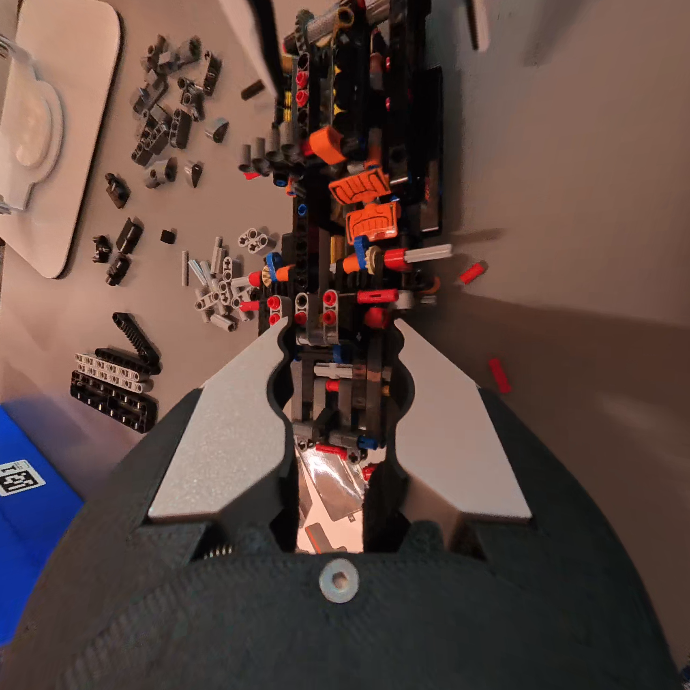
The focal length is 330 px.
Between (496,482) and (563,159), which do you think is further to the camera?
(563,159)

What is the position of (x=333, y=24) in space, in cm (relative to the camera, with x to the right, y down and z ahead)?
(-0.5, -13.5, 14.2)

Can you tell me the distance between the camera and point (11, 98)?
12.63 inches

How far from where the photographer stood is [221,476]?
6.8 cm

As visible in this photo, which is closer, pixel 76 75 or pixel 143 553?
pixel 143 553

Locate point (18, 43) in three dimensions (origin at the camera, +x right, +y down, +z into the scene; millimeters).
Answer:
(-307, -283, 313)

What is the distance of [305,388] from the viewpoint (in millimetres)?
165

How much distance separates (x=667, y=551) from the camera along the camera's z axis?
0.404 feet

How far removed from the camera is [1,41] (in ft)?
0.931

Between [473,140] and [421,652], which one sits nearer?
[421,652]

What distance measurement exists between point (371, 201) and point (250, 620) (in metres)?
0.140

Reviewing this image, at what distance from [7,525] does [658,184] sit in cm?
43.7

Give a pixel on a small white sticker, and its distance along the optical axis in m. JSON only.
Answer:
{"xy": [13, 477], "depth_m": 0.282}

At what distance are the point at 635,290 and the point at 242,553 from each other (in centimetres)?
15.8

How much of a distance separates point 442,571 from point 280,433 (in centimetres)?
4.4

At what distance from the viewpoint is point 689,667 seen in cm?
13.2

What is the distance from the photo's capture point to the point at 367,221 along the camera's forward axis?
0.139m

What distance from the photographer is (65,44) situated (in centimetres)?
28.1
